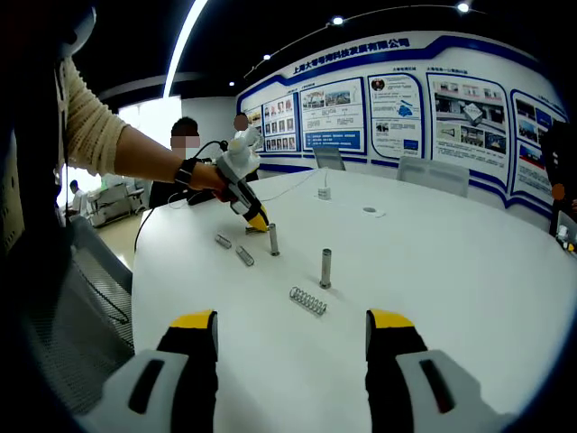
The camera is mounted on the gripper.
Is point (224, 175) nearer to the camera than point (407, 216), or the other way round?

Point (224, 175) is closer to the camera.

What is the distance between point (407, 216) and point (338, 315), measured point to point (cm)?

My estimate is 39.1 cm.

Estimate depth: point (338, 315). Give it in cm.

The camera is 20.3 cm from point (338, 315).

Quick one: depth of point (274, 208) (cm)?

It's roughly 56.4 cm from the lens.

